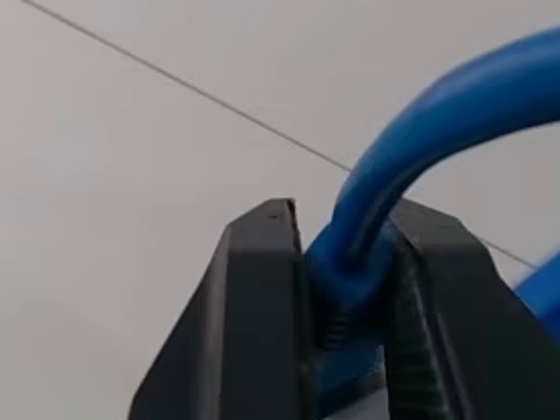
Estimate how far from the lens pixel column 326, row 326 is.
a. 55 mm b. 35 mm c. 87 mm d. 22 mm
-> c.
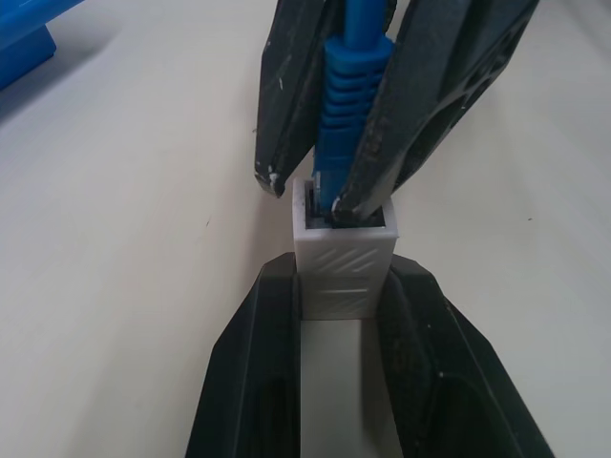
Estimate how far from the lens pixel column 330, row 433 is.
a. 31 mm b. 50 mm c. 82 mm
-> c.
